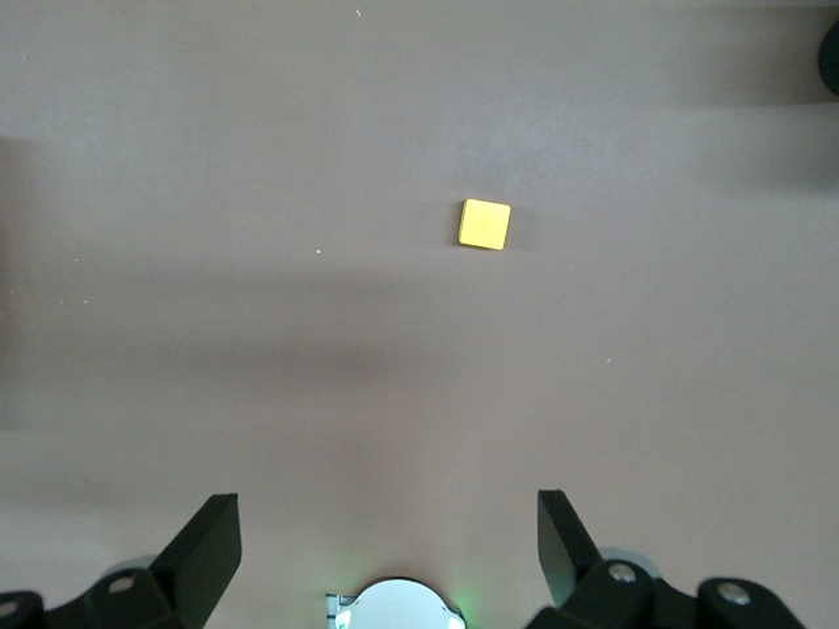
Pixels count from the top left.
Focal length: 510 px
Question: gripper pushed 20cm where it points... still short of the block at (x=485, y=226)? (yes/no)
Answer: Yes

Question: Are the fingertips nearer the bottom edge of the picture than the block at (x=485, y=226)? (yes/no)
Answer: Yes.

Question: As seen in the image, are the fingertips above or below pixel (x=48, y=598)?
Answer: The fingertips appear above pixel (x=48, y=598) in the image.

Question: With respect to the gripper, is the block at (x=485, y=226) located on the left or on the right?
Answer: Confirmed: right.

